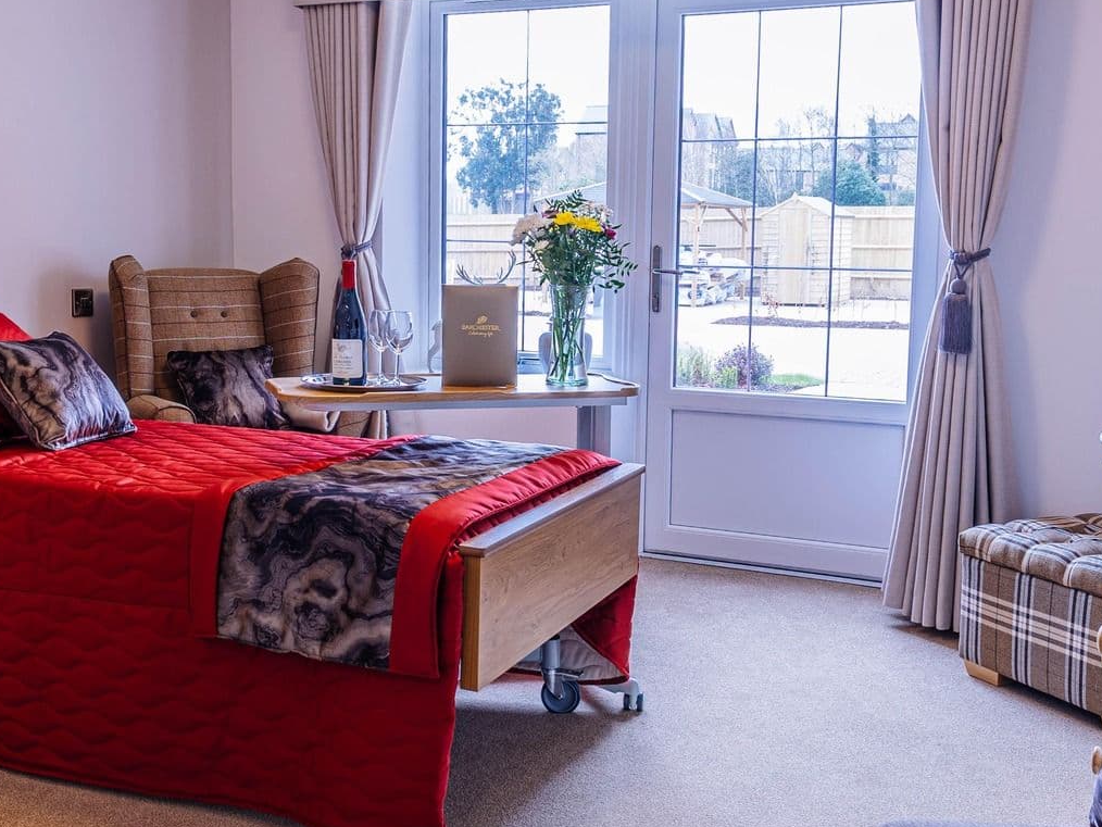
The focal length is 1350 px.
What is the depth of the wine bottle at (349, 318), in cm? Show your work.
Opposite edges: (346, 254), (346, 381)
Actual size ≈ 40.6 cm
Size in the image = 381 - 254 = 127 px
Distance = focal length * actual size / size in the image = 1350 * 40.6 / 127 = 431.6 cm
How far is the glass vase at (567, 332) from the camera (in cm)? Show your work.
Opposite edges: (568, 283), (567, 383)
Actual size ≈ 27.8 cm
Size in the image = sqrt((568 - 567)^2 + (383 - 283)^2) = 100 px
Distance = focal length * actual size / size in the image = 1350 * 27.8 / 100 = 375.3 cm
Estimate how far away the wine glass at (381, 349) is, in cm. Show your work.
Opposite edges: (382, 308), (383, 381)
Actual size ≈ 19.5 cm
Size in the image = sqrt((383 - 382)^2 + (381 - 308)^2) = 73 px
Distance = focal length * actual size / size in the image = 1350 * 19.5 / 73 = 360.6 cm
